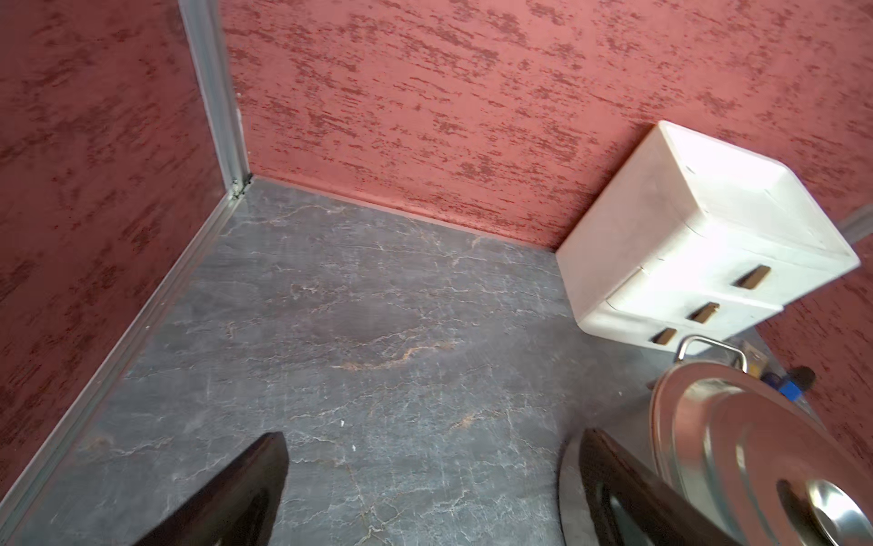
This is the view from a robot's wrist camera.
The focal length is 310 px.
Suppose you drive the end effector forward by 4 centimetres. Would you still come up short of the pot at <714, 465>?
Yes

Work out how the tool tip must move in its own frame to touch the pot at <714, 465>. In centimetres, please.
Move 23.1 centimetres to the right, 15.9 centimetres down and 9.5 centimetres forward.

